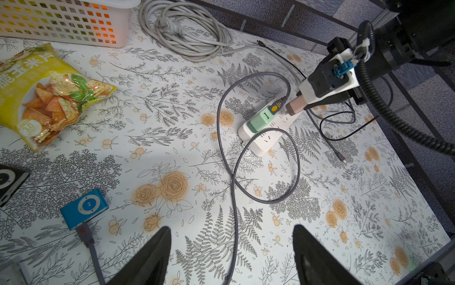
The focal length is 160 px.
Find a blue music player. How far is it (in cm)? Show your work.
Pixel: (84, 208)
Endpoints: (78, 198), (90, 219)
Apparent size = sqrt((90 - 78)**2 + (219 - 198)**2) = 24 px
Physical size ~ 2.9 cm
Depth = focal length * physical size / apparent size = 160 * 2.9 / 24 = 19.3 cm
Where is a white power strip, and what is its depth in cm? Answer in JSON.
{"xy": [263, 144], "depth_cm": 32.7}
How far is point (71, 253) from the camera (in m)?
0.19
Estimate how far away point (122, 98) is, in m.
0.29
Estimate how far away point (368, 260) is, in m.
0.33
